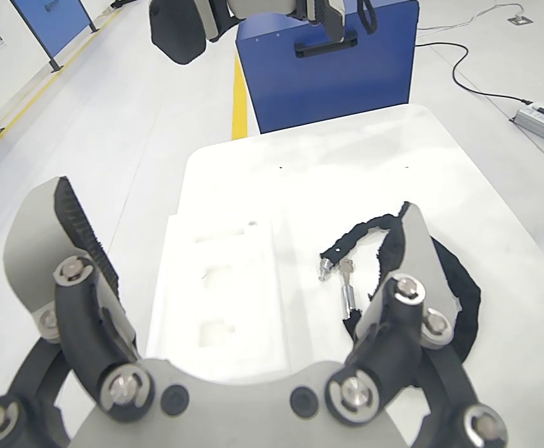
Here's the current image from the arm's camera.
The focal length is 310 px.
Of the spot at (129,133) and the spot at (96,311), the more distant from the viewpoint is the spot at (129,133).
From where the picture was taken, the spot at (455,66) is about 183 cm away.
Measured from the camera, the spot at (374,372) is 7 cm away.
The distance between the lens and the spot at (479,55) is 185 cm.
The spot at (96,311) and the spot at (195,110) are 224 cm apart.
